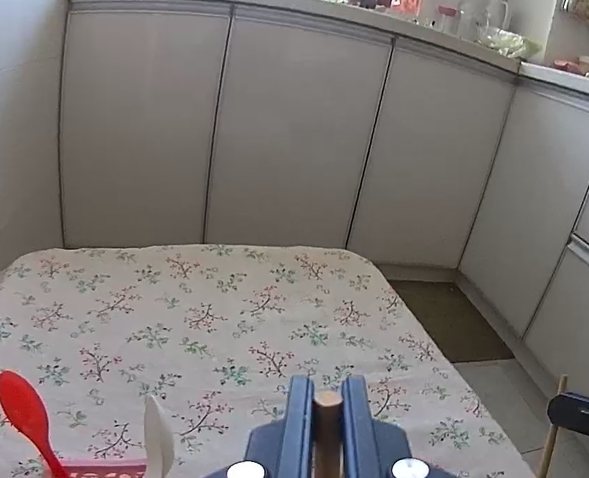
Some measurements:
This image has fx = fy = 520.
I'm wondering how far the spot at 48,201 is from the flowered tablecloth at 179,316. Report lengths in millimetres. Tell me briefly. Just about 615 millimetres.
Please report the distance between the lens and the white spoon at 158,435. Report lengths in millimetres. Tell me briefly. The white spoon at 158,435 sits about 202 millimetres away.
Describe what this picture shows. A gripper holding a wooden stick is over a table with a floral cloth, with a red spoon and a white spoon at the lower left and pale kitchen cabinets behind.
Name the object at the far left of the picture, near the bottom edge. A red spoon
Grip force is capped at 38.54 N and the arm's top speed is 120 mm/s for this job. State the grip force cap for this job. The grip force is capped at 38.54 N.
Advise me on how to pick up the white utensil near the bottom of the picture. Close the jaws gently around its upper part and lift it straight up so it doesn't knock the things beside it.
